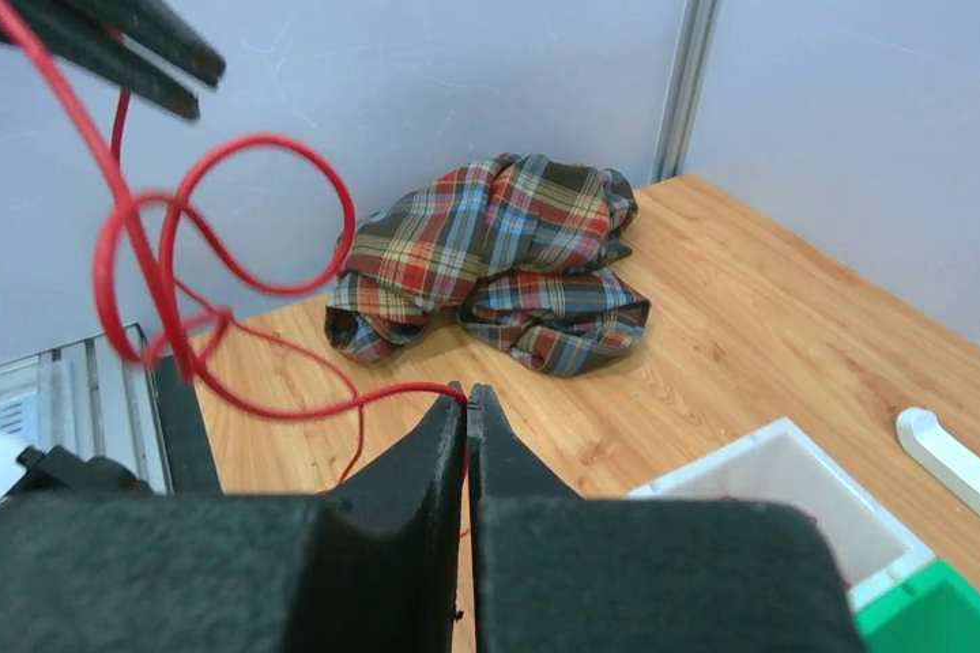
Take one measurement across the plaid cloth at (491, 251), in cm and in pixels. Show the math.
Real size ≈ 18.7 cm
Opposite edges: (485, 340), (499, 157)
Apparent size = √((499 − 485)² + (340 − 157)²) = 184 px
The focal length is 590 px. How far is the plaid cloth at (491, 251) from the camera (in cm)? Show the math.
Distance = focal length × real size / apparent size = 590 × 18.7 / 184 = 60.0 cm
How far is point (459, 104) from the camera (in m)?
0.651
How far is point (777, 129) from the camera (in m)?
0.707
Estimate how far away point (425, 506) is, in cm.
7.4
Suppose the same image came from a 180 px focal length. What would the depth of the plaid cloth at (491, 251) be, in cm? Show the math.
Distance = focal length × real size / apparent size = 180 × 18.7 / 184 = 18.3 cm
